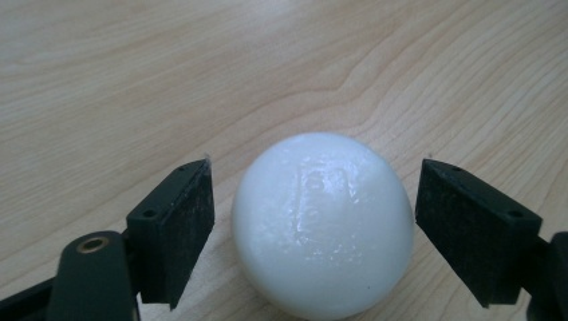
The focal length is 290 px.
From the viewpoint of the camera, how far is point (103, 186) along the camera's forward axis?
13.4cm

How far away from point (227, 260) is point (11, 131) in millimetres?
125

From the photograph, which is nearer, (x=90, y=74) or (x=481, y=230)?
(x=481, y=230)

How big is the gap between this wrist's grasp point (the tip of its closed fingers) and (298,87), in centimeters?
6.6

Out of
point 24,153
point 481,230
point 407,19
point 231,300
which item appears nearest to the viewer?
point 481,230

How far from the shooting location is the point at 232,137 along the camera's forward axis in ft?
0.479

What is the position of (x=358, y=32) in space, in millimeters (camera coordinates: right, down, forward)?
(45, -78, 177)

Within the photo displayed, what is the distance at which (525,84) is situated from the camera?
0.545 ft

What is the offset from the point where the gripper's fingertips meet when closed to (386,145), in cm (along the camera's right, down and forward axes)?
(4.2, -1.5, 3.4)

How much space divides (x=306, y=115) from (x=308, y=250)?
9.7 centimetres

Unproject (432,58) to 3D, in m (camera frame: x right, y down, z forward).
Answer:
(0.087, -0.061, 0.171)

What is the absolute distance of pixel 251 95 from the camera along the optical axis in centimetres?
15.6

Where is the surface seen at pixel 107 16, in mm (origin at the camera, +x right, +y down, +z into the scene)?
(-106, -87, 174)

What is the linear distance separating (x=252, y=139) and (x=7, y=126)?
0.122 metres

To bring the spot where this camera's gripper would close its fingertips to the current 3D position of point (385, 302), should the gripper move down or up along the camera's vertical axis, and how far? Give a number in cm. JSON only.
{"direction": "down", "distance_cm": 5.1}

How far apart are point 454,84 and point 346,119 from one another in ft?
0.226

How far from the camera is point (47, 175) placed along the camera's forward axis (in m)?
0.135

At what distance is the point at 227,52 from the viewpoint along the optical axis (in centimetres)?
16.7

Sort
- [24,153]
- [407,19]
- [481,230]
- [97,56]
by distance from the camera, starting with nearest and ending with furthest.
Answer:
[481,230] → [24,153] → [97,56] → [407,19]

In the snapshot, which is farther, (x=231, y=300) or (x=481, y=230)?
(x=231, y=300)

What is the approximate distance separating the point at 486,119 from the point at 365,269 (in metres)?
0.135

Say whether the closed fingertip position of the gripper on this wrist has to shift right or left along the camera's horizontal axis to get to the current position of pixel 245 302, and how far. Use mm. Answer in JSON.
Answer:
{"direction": "left", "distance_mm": 25}

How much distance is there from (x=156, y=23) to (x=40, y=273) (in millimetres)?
142

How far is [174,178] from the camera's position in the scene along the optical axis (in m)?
0.082

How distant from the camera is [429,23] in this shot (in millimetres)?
182

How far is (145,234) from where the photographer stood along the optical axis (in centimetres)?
6.4
